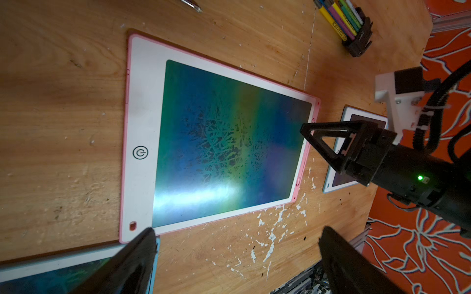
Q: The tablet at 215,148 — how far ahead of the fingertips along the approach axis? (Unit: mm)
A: 116 mm
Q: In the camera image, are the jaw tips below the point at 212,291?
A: no
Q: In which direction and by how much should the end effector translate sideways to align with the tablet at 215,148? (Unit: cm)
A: left by 2.8 cm
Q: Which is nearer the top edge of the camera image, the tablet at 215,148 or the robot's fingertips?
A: the tablet at 215,148
